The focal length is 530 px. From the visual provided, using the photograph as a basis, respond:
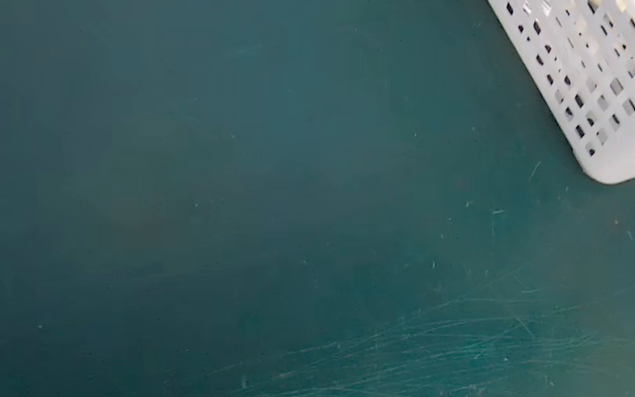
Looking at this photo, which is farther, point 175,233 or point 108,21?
point 108,21

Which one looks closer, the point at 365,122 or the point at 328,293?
the point at 328,293

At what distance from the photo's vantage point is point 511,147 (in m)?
0.277

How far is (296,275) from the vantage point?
0.232 meters

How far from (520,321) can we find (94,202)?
18.9cm

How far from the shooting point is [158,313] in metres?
0.218

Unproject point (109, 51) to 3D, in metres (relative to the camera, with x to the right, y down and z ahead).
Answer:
(-0.082, -0.054, 0.259)

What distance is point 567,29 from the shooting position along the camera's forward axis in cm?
24.2

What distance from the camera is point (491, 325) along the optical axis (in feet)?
0.774

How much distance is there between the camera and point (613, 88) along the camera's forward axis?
22.5cm

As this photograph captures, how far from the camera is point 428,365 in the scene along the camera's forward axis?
22.4cm

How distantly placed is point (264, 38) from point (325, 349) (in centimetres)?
14.0

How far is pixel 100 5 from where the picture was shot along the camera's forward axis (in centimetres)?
26.7

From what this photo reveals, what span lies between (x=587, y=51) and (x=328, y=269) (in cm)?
14.8

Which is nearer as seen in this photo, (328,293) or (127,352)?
(127,352)

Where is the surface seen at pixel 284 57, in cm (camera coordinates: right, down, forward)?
(-1.2, -5.9, 27.3)

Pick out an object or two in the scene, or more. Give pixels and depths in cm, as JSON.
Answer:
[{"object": "dark green bench", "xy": [255, 285], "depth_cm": 22.7}]

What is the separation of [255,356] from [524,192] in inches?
6.16
